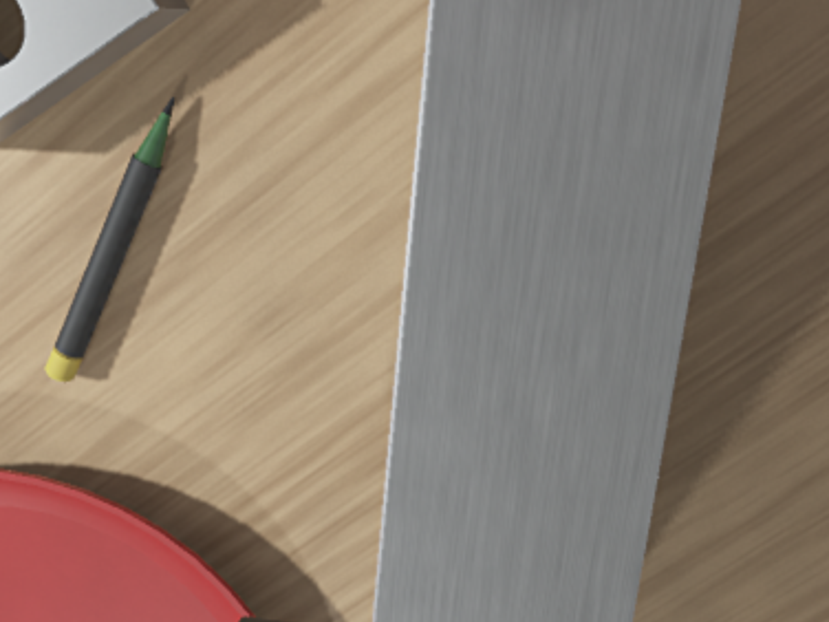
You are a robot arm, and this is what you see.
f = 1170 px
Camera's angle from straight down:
15 deg
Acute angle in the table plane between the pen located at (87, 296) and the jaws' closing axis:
62 deg
